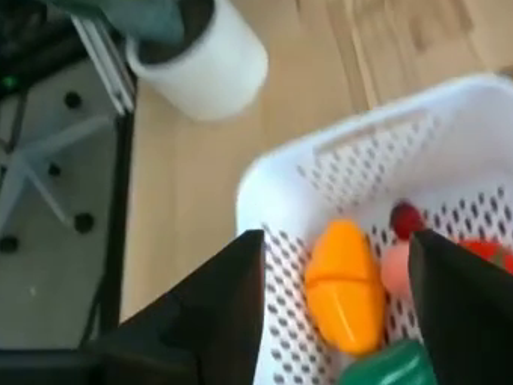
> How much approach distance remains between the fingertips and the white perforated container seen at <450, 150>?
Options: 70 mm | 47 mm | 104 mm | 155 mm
155 mm
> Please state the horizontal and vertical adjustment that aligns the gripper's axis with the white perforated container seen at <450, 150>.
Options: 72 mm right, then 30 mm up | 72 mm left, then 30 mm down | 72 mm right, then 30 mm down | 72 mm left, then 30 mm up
72 mm right, then 30 mm down
